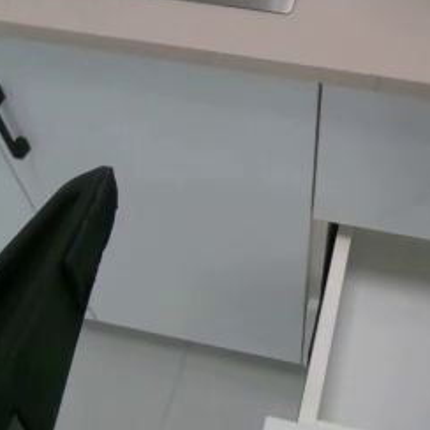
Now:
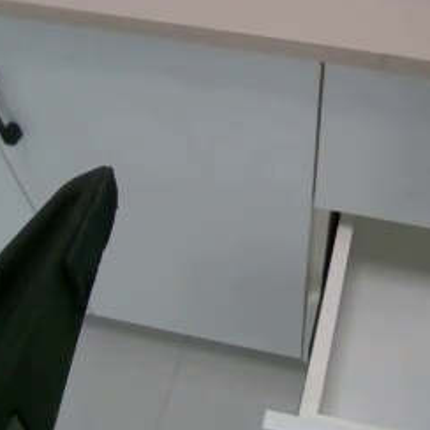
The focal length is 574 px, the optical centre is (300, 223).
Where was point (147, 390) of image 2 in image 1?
[149, 395]
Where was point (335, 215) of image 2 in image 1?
[334, 226]
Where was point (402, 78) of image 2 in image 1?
[397, 98]
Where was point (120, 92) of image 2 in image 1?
[126, 109]
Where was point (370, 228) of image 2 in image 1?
[368, 238]
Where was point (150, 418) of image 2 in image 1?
[152, 423]
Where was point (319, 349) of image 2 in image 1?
[318, 355]
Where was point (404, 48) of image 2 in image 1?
[399, 71]
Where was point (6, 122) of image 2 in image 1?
[14, 137]
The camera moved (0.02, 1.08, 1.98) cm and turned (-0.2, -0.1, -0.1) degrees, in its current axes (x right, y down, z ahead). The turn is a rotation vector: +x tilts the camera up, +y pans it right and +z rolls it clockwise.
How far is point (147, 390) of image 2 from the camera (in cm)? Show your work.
Same point in image 1: (149, 395)
Lens distortion: small
Without the rotation = (149, 395) rotated by (0.2, 0.1, 0.1) degrees = (150, 392)
Disparity in x = 150 − 147 = 3 px, too small to triangulate
Depth ≈ 98.9 cm
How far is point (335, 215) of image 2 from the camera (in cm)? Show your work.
Same point in image 1: (334, 226)
Lens distortion: small
Without the rotation = (334, 226) rotated by (0.2, 0.1, 0.1) degrees = (335, 224)
Disparity in y = 224 − 215 = 9 px, too small to triangulate
Depth ≈ 66.2 cm
